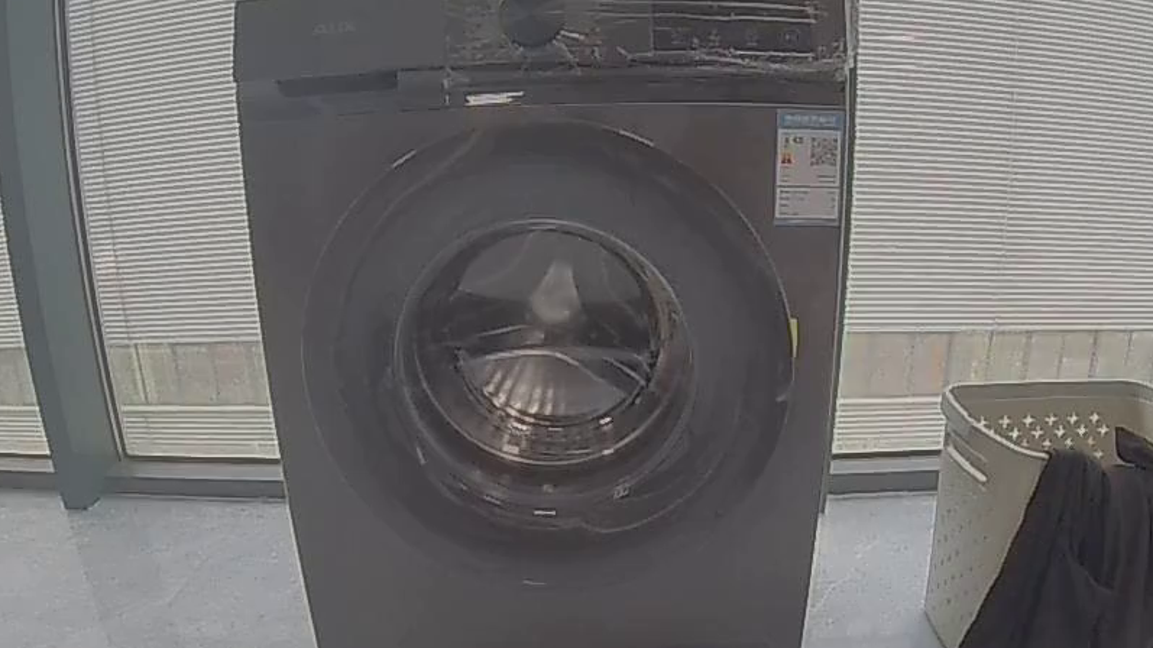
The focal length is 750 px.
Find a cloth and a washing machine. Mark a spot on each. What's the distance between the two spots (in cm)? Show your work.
Cloth: pixel (1123, 557), depth ≈ 71.0 cm
Washing machine: pixel (544, 210), depth ≈ 65.3 cm
Gap in the image plane ≈ 72.7 cm
Depth gap = 71.0 − 65.3 = 5.7 cm
Distance = √(gap in the image plane² + depth gap²) = √(72.7² + 5.7²) = 72.9 cm
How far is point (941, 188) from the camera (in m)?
1.223
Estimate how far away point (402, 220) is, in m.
0.646
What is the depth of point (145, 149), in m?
1.262
